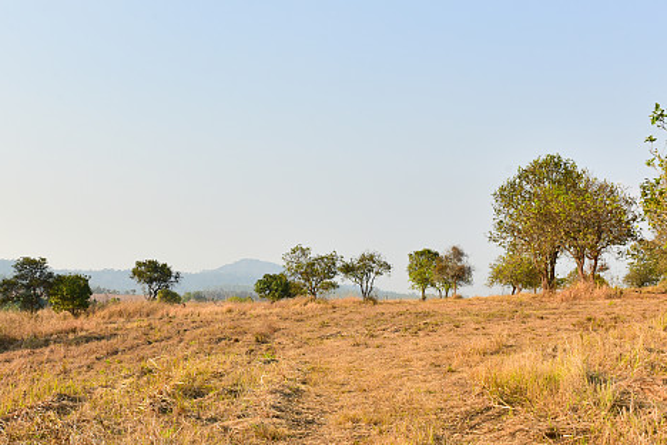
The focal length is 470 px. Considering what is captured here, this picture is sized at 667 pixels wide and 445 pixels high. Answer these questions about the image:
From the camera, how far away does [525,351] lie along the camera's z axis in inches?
415

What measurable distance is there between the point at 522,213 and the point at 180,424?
30.0m

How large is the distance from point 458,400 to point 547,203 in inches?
1017

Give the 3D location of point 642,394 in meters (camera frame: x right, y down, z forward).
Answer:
(4.37, 2.55, 7.30)

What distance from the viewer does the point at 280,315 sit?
22880mm

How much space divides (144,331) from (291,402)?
11.3 meters

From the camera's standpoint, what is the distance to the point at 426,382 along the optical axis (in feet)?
29.9

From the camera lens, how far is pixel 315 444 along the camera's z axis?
6166 millimetres

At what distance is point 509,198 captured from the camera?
3486 cm

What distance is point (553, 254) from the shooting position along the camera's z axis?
3279cm

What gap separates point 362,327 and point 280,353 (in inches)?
225

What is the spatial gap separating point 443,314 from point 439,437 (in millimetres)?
15601

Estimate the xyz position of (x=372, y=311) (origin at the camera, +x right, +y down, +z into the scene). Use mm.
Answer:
(1860, 4742, 24359)

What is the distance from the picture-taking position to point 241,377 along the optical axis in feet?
31.8

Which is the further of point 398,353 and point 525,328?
point 525,328

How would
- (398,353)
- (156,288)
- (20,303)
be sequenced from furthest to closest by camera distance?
(156,288), (20,303), (398,353)

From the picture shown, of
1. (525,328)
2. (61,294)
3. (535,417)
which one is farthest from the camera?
(61,294)

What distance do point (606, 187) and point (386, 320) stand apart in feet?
68.1

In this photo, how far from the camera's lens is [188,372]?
31.0 feet

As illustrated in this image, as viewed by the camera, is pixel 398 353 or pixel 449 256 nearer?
pixel 398 353

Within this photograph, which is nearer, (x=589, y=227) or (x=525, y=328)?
(x=525, y=328)

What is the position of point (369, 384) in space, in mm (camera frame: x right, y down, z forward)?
(685, 3313, 9339)

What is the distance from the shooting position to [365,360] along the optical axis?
465 inches
